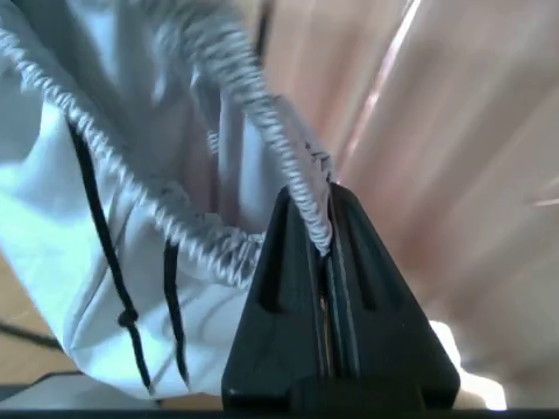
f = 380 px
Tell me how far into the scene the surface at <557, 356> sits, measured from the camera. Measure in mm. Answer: 856
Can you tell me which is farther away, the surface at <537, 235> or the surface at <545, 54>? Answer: surface at <537, 235>
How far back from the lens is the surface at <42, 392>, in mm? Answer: 672
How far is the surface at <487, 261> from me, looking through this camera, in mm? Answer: 830
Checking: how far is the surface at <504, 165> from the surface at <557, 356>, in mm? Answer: 515
